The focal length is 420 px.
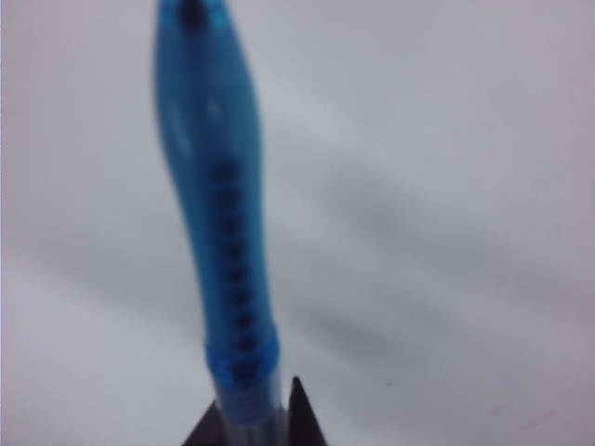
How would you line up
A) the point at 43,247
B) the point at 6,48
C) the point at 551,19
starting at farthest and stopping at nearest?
the point at 43,247, the point at 6,48, the point at 551,19

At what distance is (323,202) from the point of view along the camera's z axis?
0.430ft

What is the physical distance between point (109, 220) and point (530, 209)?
134mm

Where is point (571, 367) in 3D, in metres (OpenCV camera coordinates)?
(0.092, 0.050, 0.145)

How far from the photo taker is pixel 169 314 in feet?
0.517

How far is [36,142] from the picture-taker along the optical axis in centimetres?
13.5

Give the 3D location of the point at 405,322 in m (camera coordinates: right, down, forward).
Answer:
(0.035, 0.035, 0.145)

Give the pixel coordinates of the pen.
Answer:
(218, 195)

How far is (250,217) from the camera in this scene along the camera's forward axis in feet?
0.445

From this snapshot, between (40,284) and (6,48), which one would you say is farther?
(40,284)

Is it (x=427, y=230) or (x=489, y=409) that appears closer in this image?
(x=427, y=230)

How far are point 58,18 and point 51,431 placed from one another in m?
0.177

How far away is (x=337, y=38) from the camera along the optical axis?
0.368 ft

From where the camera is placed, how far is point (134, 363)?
0.170 m

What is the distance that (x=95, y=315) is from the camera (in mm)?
162

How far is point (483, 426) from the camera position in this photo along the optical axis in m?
0.161

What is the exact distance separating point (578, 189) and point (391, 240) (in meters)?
0.054

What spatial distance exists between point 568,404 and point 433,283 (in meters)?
0.071
